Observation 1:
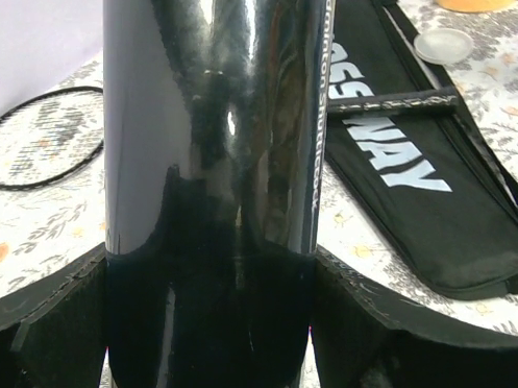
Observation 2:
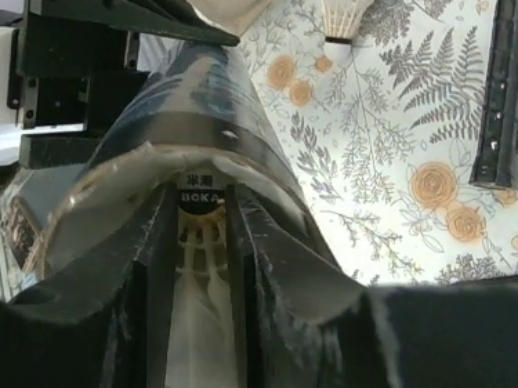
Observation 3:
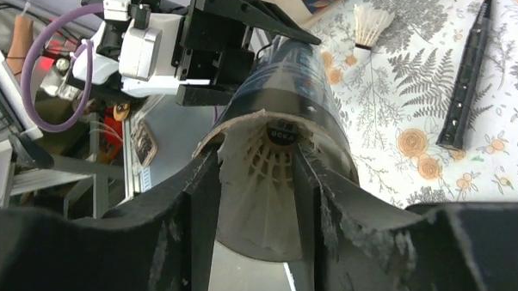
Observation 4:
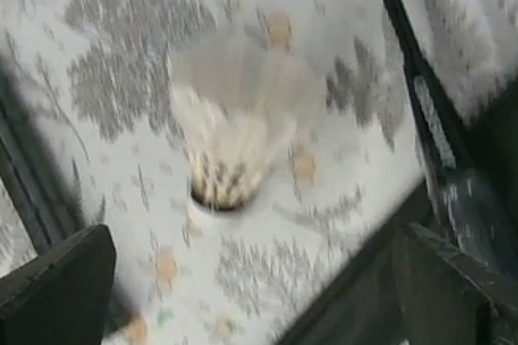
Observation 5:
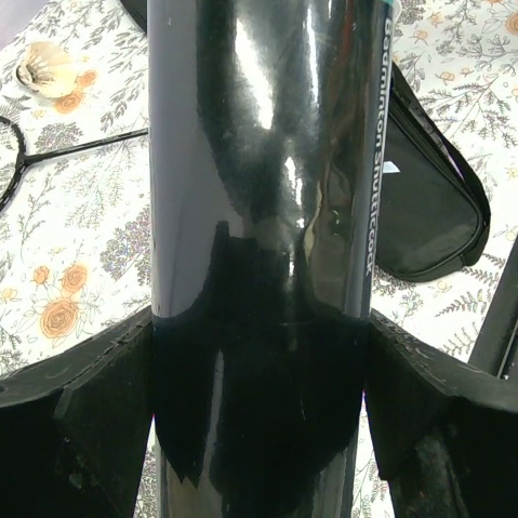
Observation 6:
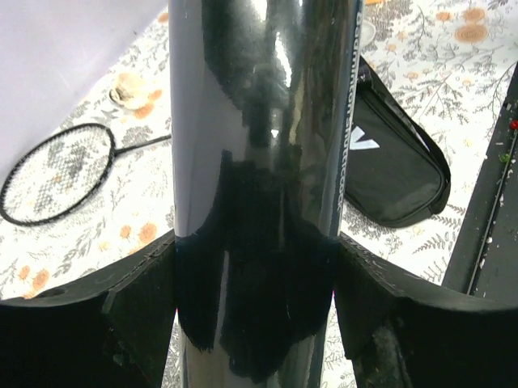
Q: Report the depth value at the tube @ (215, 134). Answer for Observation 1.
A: 3.7 inches
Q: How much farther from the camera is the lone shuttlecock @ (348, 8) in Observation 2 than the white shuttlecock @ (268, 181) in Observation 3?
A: 13.8 inches
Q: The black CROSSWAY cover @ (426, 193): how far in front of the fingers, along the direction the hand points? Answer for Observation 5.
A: 7.6 inches
